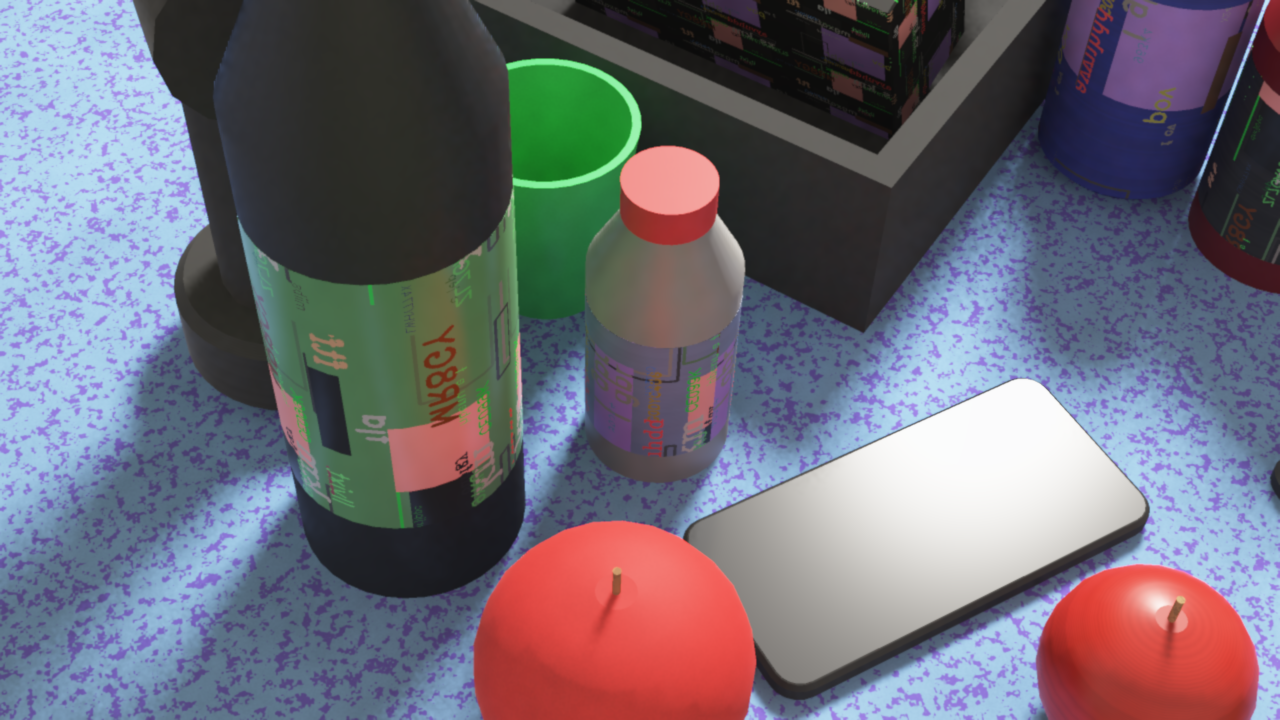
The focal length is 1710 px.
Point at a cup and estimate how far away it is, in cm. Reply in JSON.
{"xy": [561, 144], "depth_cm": 64.0}
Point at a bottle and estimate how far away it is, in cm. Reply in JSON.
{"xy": [662, 321], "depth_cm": 52.9}
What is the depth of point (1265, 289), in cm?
66.0
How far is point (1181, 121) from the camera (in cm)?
65.3
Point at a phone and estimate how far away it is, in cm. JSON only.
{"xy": [916, 533], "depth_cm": 57.2}
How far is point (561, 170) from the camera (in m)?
0.648
